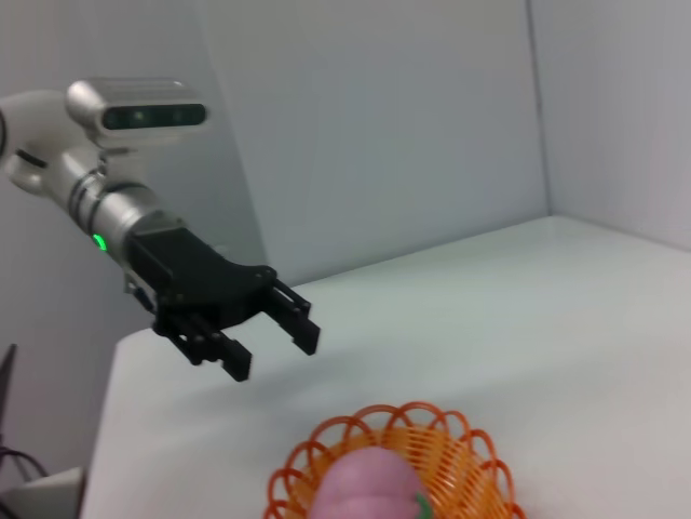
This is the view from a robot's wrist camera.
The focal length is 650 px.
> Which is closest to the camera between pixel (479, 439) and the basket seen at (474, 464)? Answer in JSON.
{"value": "basket seen at (474, 464)"}
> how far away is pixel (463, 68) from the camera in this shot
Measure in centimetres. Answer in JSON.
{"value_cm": 81.9}
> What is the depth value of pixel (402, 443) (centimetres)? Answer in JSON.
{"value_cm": 39.2}
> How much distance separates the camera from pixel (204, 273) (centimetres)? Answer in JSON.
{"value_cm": 43.4}
